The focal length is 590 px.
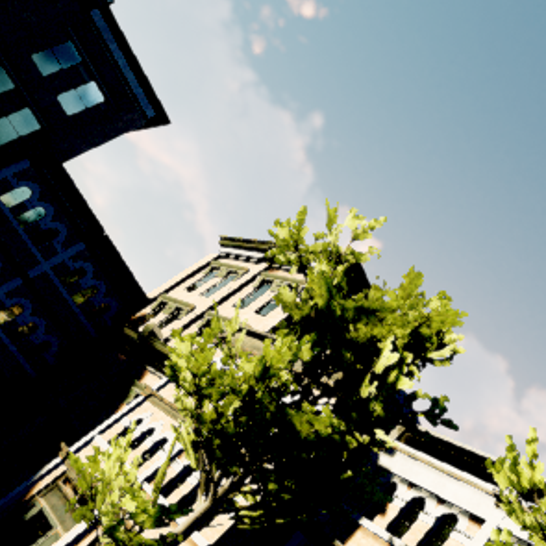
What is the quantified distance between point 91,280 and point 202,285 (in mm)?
4751

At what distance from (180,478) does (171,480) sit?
9.1 inches

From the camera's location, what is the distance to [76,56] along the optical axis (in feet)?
92.8

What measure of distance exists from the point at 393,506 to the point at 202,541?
170 inches

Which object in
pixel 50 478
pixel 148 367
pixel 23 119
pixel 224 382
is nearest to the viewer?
pixel 224 382

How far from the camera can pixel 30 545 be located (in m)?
18.5

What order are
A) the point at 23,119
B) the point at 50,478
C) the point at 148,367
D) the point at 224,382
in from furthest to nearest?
the point at 23,119, the point at 148,367, the point at 50,478, the point at 224,382

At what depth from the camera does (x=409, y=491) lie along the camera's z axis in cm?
1402

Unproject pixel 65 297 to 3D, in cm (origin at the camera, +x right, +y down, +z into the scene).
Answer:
(-860, 100, 2834)

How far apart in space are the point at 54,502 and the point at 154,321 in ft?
35.9

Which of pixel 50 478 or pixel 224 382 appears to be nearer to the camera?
pixel 224 382

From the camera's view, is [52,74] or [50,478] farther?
[52,74]

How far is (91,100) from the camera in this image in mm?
28778

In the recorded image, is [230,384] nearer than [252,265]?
Yes

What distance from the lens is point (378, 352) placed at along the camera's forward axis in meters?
10.7

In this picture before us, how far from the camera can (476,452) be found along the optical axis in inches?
529

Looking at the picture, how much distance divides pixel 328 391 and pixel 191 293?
61.9 feet

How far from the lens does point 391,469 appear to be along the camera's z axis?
1478cm

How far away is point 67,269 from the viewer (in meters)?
28.3

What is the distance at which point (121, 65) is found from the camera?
28767 millimetres

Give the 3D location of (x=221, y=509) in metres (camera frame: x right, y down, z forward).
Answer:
(-0.79, 4.15, 10.94)

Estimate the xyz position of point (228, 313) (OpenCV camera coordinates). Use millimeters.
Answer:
(-1595, 1675, 25713)

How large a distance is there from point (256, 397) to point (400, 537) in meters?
6.02
